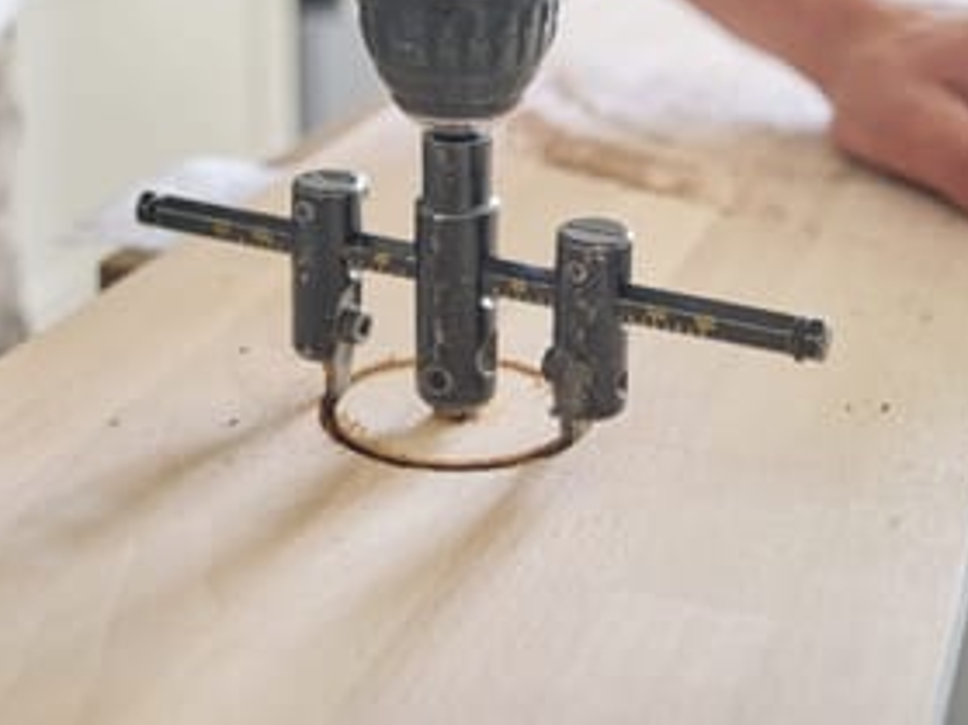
[INFO] more distant of pixel (244,341) / pixel (463,549): Pixel (244,341)
[INFO] distance camera to the metal shaft of cutter at (508,279): 576 millimetres
[INFO] sensor-to-hole cutter bar at (473,289) distance: 580 millimetres
[INFO] pixel (324,310) observed depth: 589 millimetres
